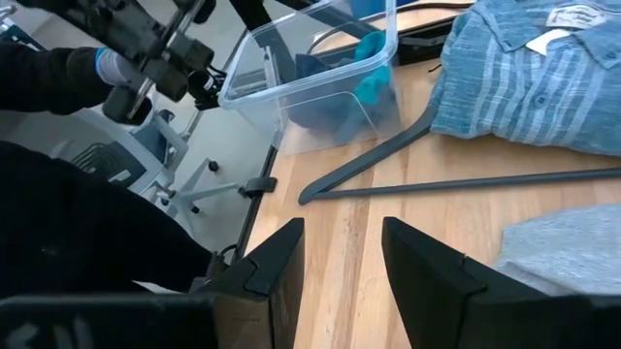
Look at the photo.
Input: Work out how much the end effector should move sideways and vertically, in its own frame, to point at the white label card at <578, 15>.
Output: 11.2 inches to the right, then 4.0 inches up
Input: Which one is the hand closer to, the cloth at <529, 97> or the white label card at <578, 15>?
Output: the cloth
